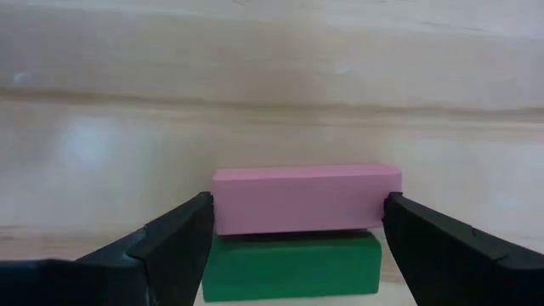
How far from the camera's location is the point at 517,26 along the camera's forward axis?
109mm

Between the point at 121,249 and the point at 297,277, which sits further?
the point at 297,277

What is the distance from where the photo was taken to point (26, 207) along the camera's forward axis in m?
0.11

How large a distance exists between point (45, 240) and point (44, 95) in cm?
6.2

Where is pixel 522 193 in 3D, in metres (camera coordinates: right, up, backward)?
(0.114, -0.017, -0.125)

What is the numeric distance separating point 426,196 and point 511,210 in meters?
0.04

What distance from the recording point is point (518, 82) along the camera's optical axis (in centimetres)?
11.4

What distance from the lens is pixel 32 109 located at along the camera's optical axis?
0.11 metres

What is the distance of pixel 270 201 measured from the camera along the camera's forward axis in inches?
4.10

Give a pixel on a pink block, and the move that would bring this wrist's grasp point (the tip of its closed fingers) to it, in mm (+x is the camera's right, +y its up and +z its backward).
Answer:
[306, 197], offset (2, 3, 5)

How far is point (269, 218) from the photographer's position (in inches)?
4.14

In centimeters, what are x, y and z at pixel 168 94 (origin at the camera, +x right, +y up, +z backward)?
(-4.2, 2.4, -10.8)

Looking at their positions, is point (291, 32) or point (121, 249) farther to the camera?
point (291, 32)

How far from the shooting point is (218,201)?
103 millimetres

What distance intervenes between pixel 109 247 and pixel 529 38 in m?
0.16

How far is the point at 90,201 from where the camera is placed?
0.12 metres

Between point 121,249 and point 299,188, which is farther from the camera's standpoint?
point 299,188

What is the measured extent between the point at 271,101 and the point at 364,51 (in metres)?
0.04

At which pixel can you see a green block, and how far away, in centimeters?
(289, 265), 11.0 centimeters
